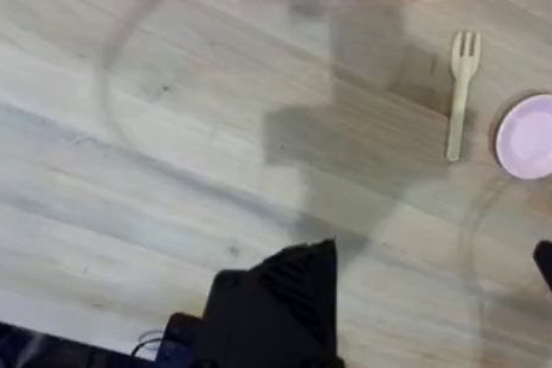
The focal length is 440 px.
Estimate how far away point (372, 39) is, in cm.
37.3
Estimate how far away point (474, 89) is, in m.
0.397
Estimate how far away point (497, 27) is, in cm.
37.8
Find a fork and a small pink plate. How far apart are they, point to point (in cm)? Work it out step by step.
Fork: pixel (466, 52), depth ≈ 38.1 cm
Small pink plate: pixel (538, 134), depth ≈ 41.4 cm
Difference across the image ≈ 10.1 cm
Depth difference = 41.4 - 38.1 = 3.3 cm
Distance = √(difference across the image² + depth difference²) = √(10.1² + 3.3²) = 10.6 cm
